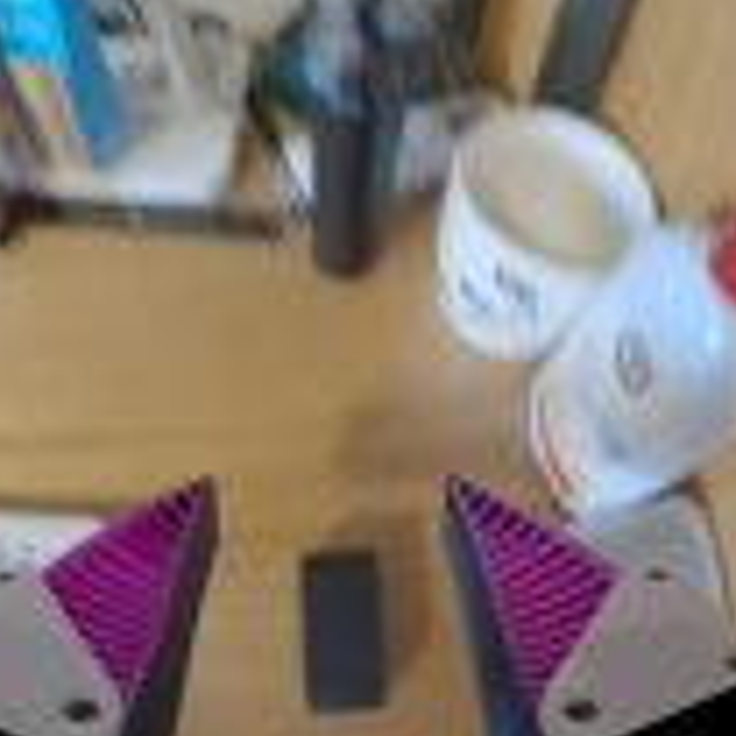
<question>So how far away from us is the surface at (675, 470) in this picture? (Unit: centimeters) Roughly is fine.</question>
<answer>20 cm</answer>
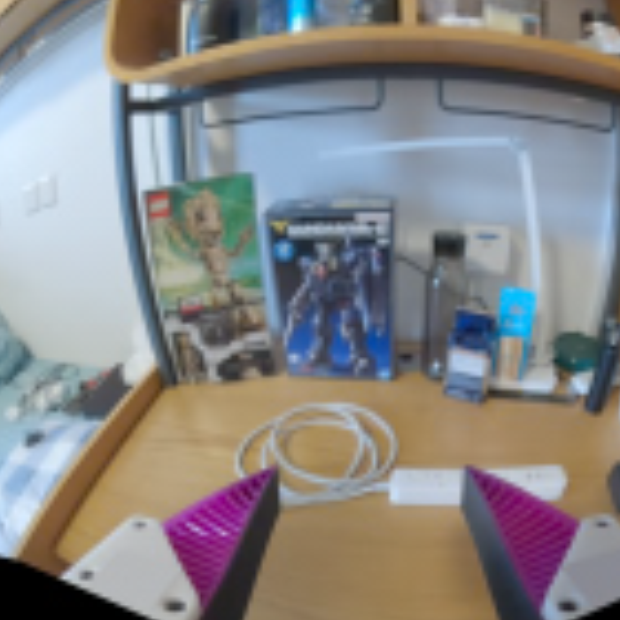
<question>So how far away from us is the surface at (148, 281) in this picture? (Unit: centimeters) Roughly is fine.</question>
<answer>63 cm</answer>
